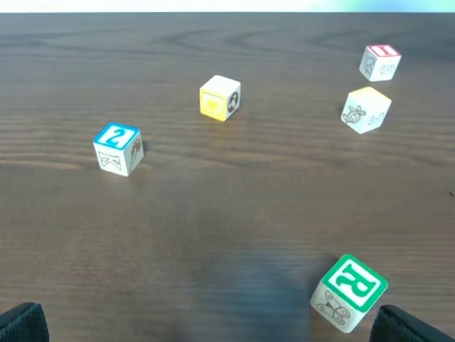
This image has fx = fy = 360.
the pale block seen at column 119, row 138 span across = 0.043 metres
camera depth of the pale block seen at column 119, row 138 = 0.289 metres
